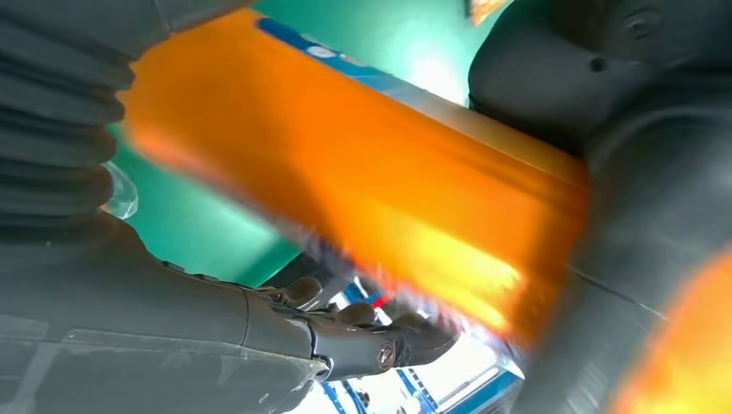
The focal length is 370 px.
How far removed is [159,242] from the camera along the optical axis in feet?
1.554

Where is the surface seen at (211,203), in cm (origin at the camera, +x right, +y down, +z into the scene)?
(-19.8, -1.0, 48.3)

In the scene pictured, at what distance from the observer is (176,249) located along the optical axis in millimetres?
514

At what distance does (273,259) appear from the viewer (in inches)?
30.05

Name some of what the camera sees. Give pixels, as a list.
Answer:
- bottle (345, 182)

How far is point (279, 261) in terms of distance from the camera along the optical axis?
31.34 inches

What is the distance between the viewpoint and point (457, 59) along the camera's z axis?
1.774 ft

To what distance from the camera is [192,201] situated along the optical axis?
1.481 feet

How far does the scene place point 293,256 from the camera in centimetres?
82.5

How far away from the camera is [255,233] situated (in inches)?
24.61

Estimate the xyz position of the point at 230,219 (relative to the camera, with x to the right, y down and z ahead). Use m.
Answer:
(-0.194, 0.013, 0.540)
